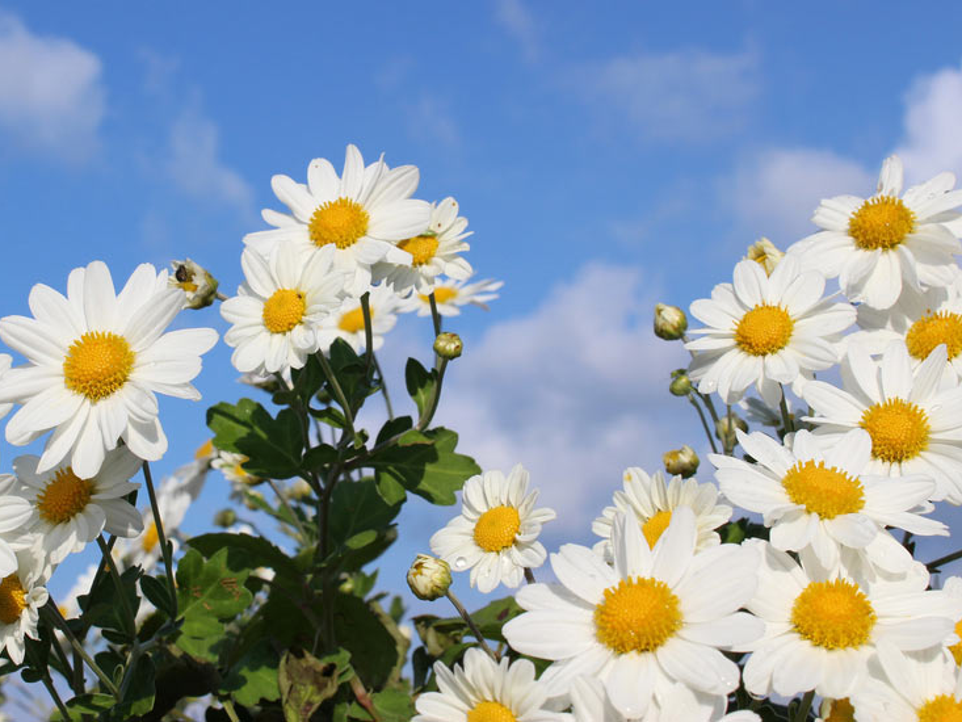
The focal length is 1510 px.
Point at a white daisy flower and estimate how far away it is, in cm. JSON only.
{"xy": [827, 500], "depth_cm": 33.6}
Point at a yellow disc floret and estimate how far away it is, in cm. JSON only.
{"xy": [834, 615], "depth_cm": 32.2}
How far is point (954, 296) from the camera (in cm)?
43.0
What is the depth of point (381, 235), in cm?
39.4
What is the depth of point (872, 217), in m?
0.43
